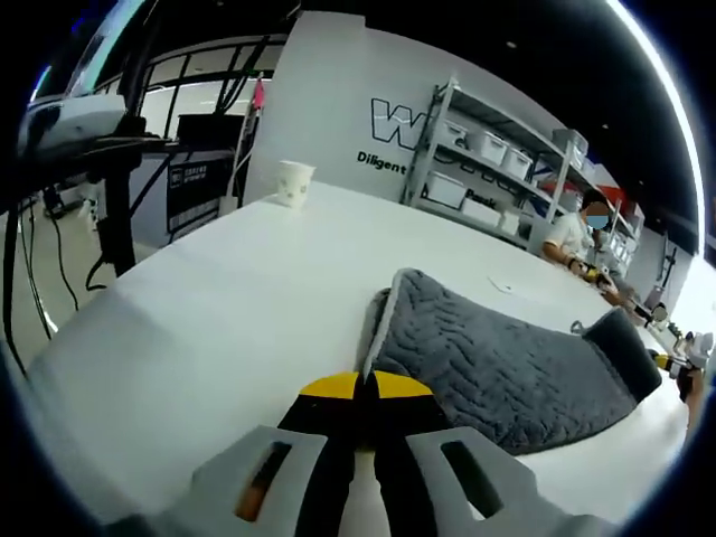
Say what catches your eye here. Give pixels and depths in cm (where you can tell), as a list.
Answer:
- grey towel [502,358]
- white bench [257,291]: 18.2 cm
- white paper cup [293,182]: 40.9 cm

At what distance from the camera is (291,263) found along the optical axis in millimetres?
241

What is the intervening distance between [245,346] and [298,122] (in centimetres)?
260.0

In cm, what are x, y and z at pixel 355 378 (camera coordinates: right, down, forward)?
(-0.3, 5.1, 10.1)

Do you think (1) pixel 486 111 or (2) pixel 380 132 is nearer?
(1) pixel 486 111

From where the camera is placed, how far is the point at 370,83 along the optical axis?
6.444 ft

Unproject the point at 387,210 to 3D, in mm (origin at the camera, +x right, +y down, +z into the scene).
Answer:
(72, -163, 673)

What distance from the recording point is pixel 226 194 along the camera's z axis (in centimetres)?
212.1

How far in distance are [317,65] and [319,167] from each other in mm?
1207

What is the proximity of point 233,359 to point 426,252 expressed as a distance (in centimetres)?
36.3

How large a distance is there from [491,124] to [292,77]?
7.378 ft

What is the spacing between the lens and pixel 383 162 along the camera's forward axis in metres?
2.37

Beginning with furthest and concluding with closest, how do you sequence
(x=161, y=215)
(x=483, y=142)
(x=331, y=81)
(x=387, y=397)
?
(x=331, y=81) → (x=483, y=142) → (x=161, y=215) → (x=387, y=397)

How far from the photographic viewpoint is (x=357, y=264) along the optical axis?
0.28m

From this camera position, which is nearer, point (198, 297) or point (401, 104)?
point (198, 297)

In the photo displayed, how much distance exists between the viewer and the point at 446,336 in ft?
0.53

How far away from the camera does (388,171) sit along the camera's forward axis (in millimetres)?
2404

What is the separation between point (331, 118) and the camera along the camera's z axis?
2127 millimetres
